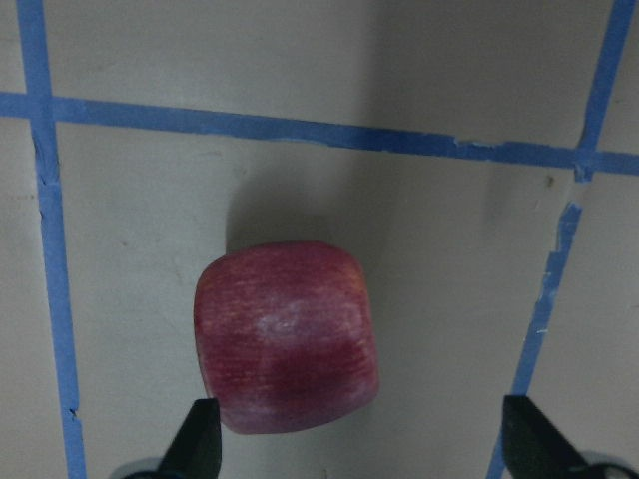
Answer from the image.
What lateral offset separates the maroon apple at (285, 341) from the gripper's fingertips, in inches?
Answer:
left by 1.0
